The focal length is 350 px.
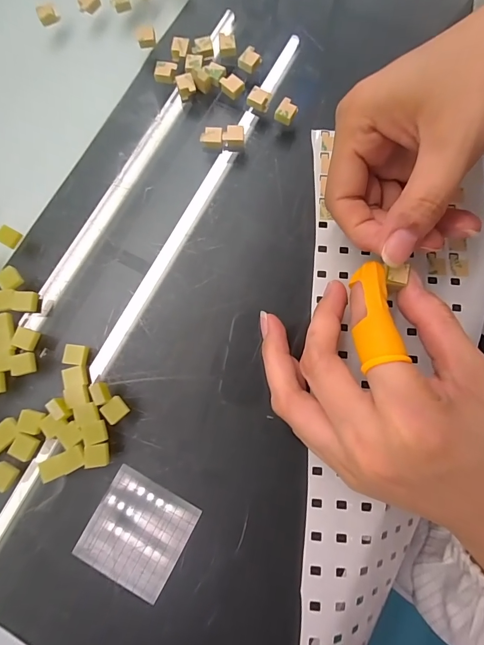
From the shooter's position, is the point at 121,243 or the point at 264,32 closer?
the point at 121,243

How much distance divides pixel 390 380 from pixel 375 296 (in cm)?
3.9

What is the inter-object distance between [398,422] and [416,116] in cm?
12.2

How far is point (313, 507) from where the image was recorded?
6.80 inches

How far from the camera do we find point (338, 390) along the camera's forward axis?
5.74 inches

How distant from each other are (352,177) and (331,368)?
88 millimetres

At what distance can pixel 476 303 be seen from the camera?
7.37 inches

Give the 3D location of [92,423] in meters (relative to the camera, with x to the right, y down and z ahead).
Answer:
(-0.075, 0.050, 0.176)

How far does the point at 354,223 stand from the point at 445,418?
92 mm

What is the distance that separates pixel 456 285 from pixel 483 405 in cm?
7.7

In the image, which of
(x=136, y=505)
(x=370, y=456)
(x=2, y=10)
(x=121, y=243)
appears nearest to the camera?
(x=370, y=456)

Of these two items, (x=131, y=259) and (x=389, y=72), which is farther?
(x=131, y=259)

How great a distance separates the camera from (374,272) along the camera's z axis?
160 mm

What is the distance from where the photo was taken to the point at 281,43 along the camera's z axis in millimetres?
1082

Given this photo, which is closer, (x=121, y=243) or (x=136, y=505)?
(x=121, y=243)

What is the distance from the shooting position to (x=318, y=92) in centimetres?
107.6

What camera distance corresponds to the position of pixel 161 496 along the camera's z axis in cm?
228.3

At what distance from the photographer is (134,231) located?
0.934 meters

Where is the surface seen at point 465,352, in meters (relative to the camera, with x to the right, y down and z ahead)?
(0.094, 0.012, 0.149)

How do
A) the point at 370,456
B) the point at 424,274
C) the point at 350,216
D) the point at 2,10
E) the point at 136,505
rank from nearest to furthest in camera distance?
the point at 370,456 < the point at 350,216 < the point at 424,274 < the point at 2,10 < the point at 136,505

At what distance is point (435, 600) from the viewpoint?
0.701 ft

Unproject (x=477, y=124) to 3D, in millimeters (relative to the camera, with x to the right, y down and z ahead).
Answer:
(90, -76, 133)

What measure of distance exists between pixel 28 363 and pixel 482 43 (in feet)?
0.805
